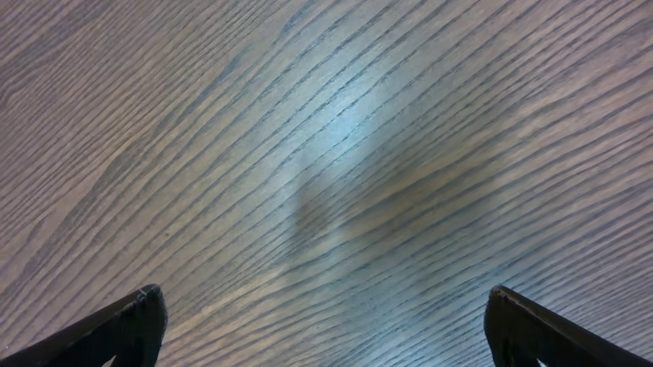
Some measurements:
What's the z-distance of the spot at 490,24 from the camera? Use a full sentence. From the viewpoint of this photo, the spot at 490,24 is 0.176 metres away.
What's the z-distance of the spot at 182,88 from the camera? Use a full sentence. From the viewpoint of this photo, the spot at 182,88 is 0.209 metres away.
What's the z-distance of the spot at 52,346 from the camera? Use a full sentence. From the viewpoint of this photo, the spot at 52,346 is 0.061 metres away.
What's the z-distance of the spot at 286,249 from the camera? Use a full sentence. From the viewpoint of this photo, the spot at 286,249 is 0.210 metres away.
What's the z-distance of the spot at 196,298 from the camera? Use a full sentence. From the viewpoint of this photo, the spot at 196,298 is 0.225 metres away.
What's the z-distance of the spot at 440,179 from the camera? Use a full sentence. From the viewpoint of this photo, the spot at 440,179 is 0.190 metres away.
